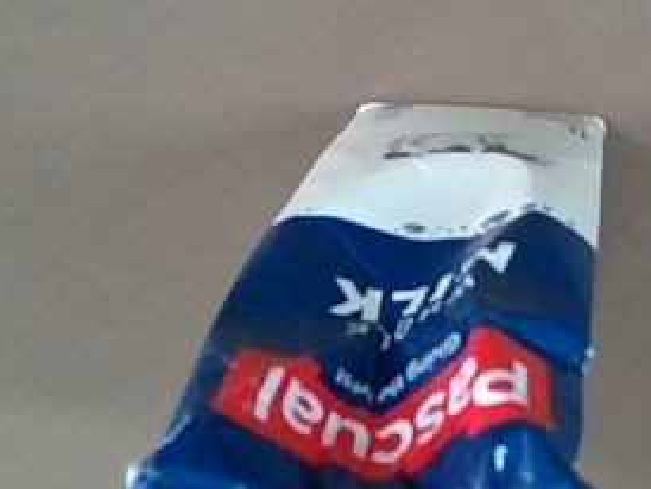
I need the actual distance from the spot at (x=609, y=96) to the spot at (x=390, y=122), not the on-screen one.
Answer: about 6.7 centimetres
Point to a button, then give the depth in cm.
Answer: not visible
Find the carton and give the pixel.
Answer: (x=402, y=380)
What's the distance from my viewpoint to the spot at (x=29, y=188)?
Answer: about 30.5 centimetres
